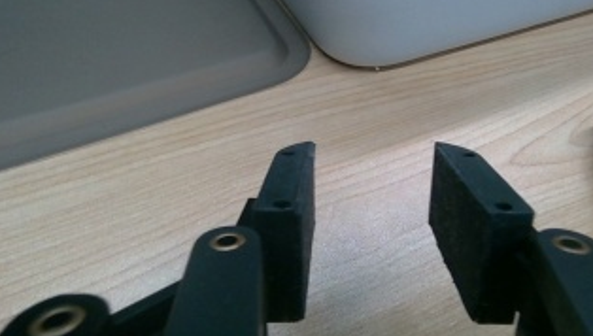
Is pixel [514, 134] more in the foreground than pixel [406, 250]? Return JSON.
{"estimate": false}

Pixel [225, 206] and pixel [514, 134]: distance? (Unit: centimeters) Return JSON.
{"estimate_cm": 12}

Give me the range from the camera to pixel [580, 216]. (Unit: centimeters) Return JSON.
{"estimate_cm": 14}

